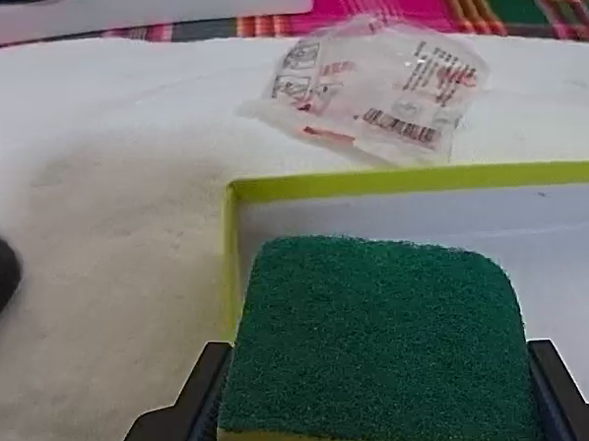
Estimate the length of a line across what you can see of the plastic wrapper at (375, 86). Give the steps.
Real size ≈ 8.2 cm
Edges: (281, 59), (464, 113)
Size in pixels = √((464 - 281)² + (113 - 59)²) = 191 px
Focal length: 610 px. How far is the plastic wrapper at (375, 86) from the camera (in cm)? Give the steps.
Depth = focal length · real size / size in pixels = 610 · 8.2 / 191 = 26.2 cm
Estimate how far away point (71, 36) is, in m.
0.29
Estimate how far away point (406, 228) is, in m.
0.20
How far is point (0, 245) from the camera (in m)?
0.17
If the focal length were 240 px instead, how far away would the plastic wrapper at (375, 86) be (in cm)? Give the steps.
Depth = focal length · real size / size in pixels = 240 · 8.2 / 191 = 10.3 cm
